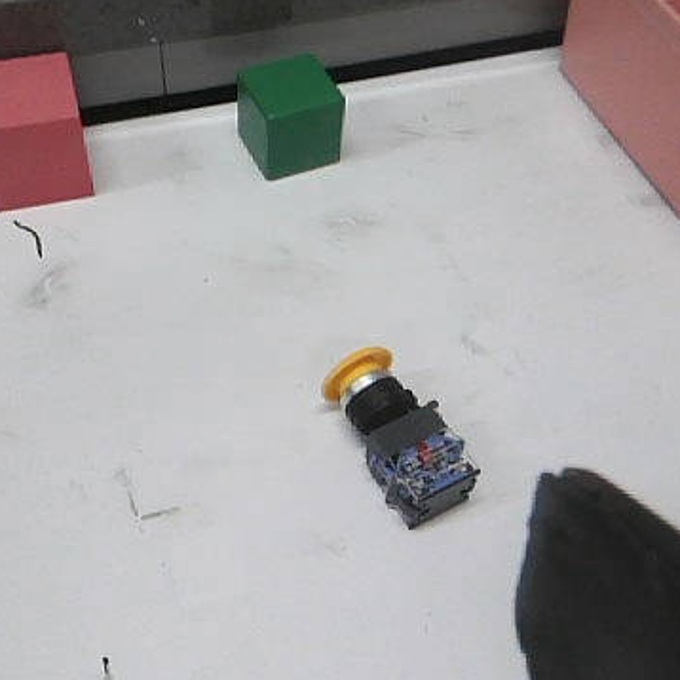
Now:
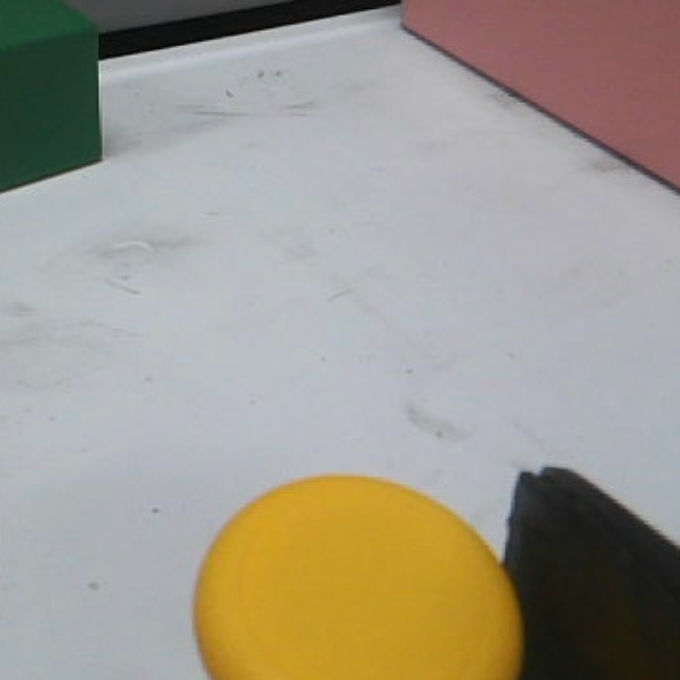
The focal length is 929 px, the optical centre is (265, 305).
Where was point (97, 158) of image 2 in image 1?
[337, 160]
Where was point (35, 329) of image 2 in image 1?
[290, 263]
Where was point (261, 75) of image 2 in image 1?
[449, 103]
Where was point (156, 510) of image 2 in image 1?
[331, 361]
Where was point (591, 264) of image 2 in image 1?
[603, 269]
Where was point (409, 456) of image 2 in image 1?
[453, 358]
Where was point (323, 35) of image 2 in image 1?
[502, 70]
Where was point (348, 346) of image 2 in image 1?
[443, 297]
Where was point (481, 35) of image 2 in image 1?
[600, 94]
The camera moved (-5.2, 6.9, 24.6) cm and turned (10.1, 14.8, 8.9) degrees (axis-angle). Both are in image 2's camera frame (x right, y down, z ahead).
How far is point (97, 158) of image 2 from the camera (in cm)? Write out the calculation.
In image 1: (337, 160)
Lens distortion: small
With the camera's turn undone = (337, 160) rotated by (-10.1, -14.8, -8.9) degrees = (85, 334)
Disparity in y = 334 − 158 = 176 px
Pixels from centre = 334 − 305 = 29 px
Depth = (focal length × move down − pixels from centre × move ahead) / disparity = (929 × 6.9 − 29 × 24.6) / 176 = (6410.1 − 713.4) / 176 = 5696.7 / 176 = 32.4 cm
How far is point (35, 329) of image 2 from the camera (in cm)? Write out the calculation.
In image 1: (290, 263)
Lens distortion: small
With the camera's turn undone = (290, 263) rotated by (-10.1, -14.8, -8.9) degrees = (52, 445)
Disparity in y = 445 − 329 = 116 px
Pixels from centre = 445 − 305 = 140 px
Depth = (focal length × move down − pixels from centre × move ahead) / disparity = (929 × 6.9 − 140 × 24.6) / 116 = (6410.1 − 3444) / 116 = 2966.1 / 116 = 25.6 cm
